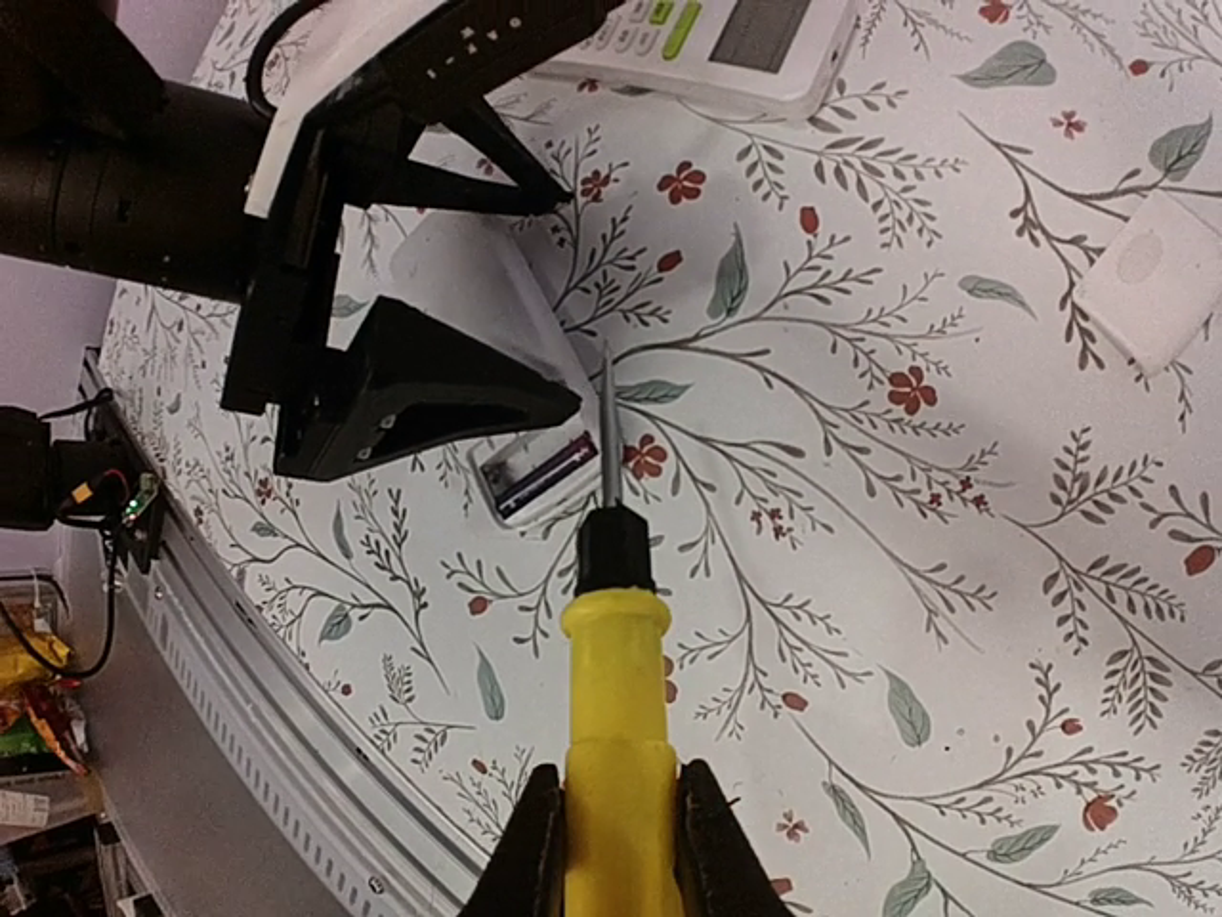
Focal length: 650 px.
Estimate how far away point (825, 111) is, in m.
0.19
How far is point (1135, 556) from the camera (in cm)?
13.9
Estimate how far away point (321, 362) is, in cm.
14.8
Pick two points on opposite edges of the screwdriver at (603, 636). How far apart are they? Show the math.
Physical size ≈ 1.5 cm
Edge pixels: (569, 638), (663, 634)
Size in pixels = √((663 - 569)² + (638 - 634)²) = 94 px
